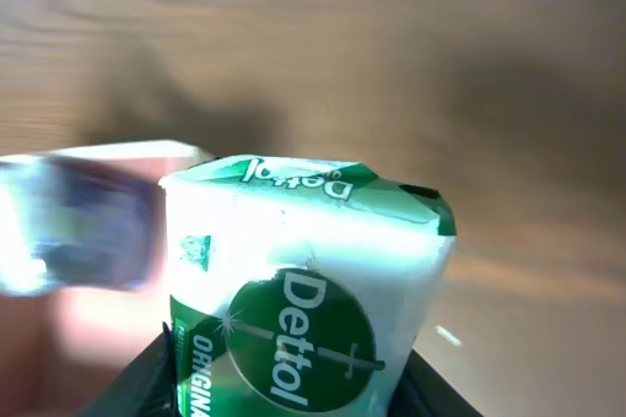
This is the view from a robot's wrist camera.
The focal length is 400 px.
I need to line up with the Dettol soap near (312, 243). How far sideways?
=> Right: 0.5 centimetres
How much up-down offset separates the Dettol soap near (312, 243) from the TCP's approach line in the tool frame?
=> Up: 4.1 centimetres
